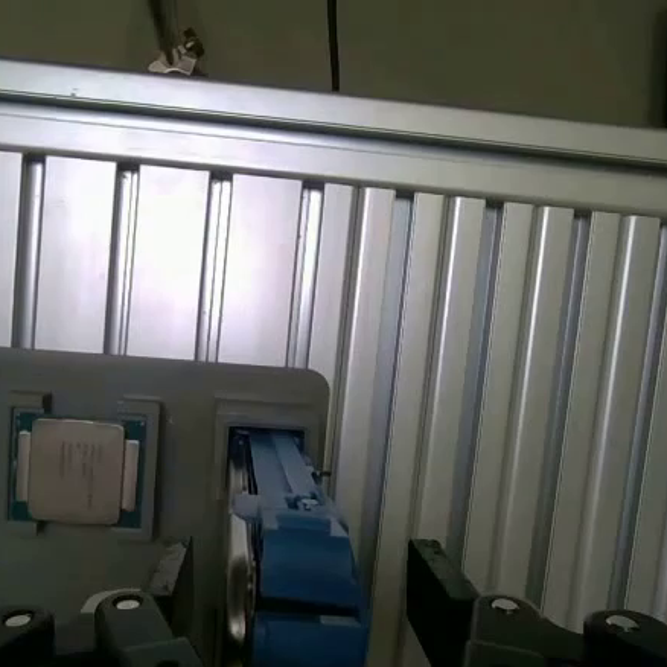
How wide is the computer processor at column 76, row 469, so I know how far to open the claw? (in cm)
That'd be about 5.3 centimetres.

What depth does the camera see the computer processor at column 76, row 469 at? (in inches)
9.4 inches, roughly.

